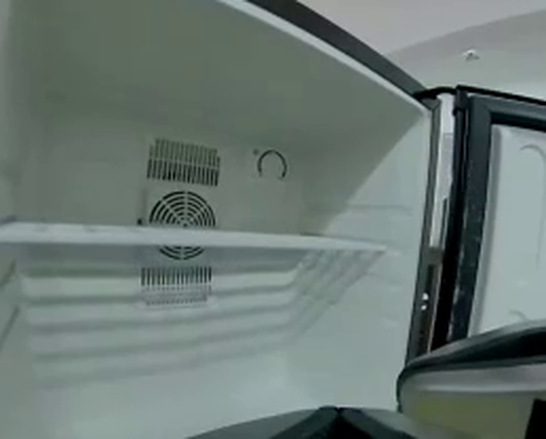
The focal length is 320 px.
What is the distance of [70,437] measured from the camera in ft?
0.933

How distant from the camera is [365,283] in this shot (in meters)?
0.365

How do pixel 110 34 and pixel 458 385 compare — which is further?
pixel 110 34

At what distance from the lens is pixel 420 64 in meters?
2.124

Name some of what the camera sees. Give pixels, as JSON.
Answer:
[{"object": "white shelf", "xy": [178, 235]}]

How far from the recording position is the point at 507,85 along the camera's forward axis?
1.743 meters

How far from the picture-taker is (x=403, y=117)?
0.324 m

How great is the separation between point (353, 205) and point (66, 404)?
413 mm

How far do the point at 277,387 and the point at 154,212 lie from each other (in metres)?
0.311

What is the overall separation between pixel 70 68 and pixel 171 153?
0.145 m

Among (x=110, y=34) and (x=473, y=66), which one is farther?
(x=473, y=66)

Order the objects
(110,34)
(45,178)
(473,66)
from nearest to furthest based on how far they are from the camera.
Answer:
1. (110,34)
2. (45,178)
3. (473,66)

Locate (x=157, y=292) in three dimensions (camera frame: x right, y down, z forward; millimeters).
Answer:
(-141, 85, 375)

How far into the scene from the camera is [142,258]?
365mm

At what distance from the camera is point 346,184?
1.309 ft

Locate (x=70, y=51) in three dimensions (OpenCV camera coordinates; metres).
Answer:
(-0.170, -0.138, 0.237)

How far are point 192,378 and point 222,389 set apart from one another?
0.158 ft

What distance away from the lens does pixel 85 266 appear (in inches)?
13.01
